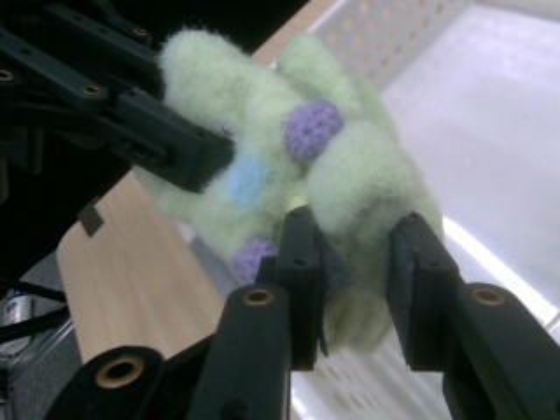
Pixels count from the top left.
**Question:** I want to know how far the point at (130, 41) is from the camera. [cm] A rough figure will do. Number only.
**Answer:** 17

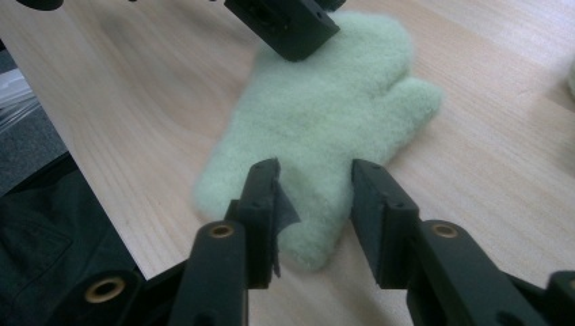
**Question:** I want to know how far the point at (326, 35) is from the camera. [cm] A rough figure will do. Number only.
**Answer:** 10

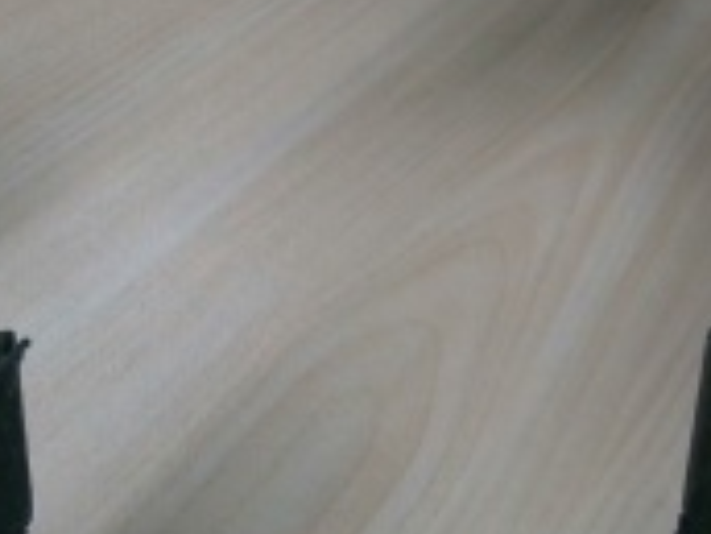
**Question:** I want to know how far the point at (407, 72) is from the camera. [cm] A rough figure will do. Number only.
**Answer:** 22

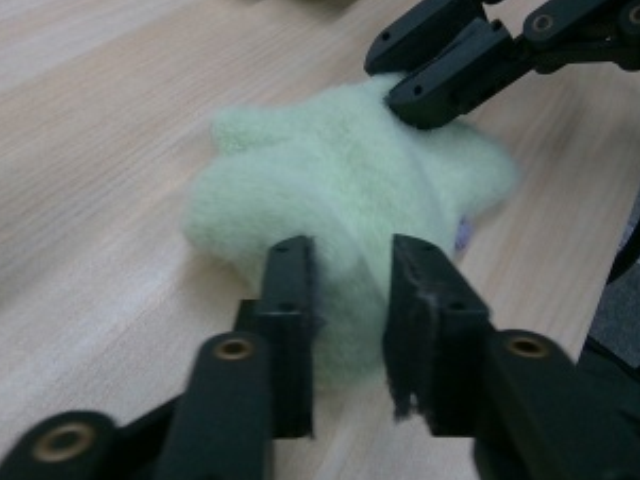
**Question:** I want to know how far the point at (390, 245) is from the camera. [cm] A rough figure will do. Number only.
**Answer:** 10

